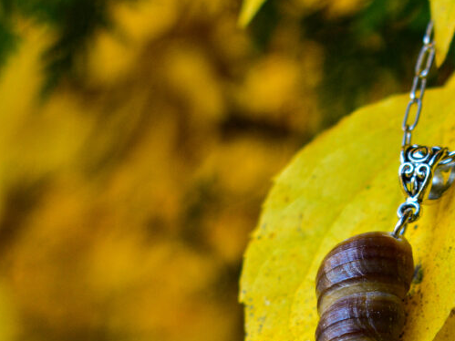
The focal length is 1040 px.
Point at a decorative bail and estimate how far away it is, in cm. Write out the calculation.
Position in the image: (422, 180)
Opposite edges: (397, 236), (438, 146)
Apparent size = sqrt((438 - 397)^2 + (236 - 146)^2) = 99 px
Real size ≈ 1.4 cm
Depth = focal length * real size / apparent size = 1040 * 1.4 / 99 = 14.7 cm
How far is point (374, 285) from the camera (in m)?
0.134
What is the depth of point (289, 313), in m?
0.145
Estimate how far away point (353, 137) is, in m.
0.159
